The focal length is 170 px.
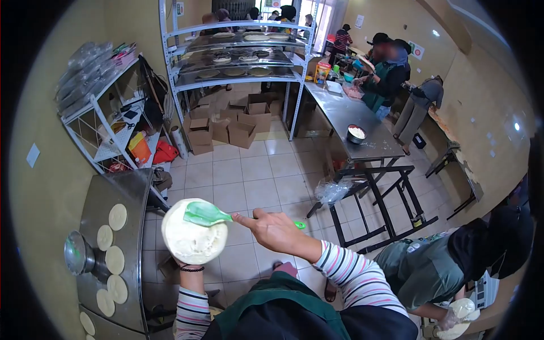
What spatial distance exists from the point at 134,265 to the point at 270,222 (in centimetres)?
73.6

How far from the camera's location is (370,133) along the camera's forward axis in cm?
114.0

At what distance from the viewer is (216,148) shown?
1.781 metres

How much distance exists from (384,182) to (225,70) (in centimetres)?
198.3

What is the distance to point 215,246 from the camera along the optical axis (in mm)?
349

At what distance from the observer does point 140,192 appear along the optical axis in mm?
721

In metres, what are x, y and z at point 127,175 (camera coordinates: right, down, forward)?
(-0.890, -0.007, 0.764)

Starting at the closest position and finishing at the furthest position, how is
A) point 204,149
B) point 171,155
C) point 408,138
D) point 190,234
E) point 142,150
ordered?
1. point 190,234
2. point 142,150
3. point 171,155
4. point 204,149
5. point 408,138

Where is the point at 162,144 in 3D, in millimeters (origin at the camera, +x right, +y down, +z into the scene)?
(-1080, -308, 1394)

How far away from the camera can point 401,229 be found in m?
1.454

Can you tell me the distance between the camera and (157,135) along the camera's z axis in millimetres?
1233

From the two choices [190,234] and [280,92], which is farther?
[280,92]

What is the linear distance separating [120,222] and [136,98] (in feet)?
3.213

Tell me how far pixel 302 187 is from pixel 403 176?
925mm

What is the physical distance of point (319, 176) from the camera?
1.765 meters

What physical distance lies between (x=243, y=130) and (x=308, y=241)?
1.607 meters

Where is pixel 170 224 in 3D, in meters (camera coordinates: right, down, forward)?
(-0.232, 0.104, 0.323)

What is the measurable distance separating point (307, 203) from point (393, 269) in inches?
42.48

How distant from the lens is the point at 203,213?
361 mm

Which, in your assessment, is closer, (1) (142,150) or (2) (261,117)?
(1) (142,150)

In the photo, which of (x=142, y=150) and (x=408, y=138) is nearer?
(x=142, y=150)

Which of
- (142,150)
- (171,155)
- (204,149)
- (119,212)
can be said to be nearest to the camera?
(119,212)

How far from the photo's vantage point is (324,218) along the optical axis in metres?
1.504
